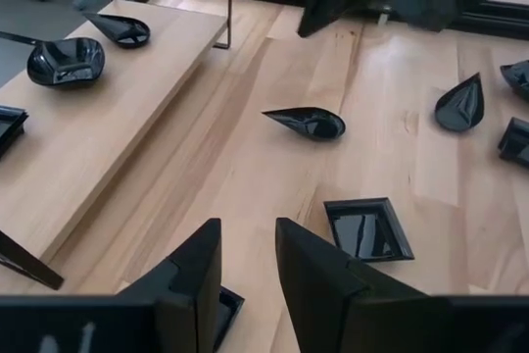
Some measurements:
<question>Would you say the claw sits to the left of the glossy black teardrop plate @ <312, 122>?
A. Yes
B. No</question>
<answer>A.</answer>
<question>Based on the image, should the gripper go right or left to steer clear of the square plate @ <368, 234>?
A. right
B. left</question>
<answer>B.</answer>
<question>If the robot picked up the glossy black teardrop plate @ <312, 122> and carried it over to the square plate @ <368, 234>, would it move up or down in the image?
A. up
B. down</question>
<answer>B.</answer>
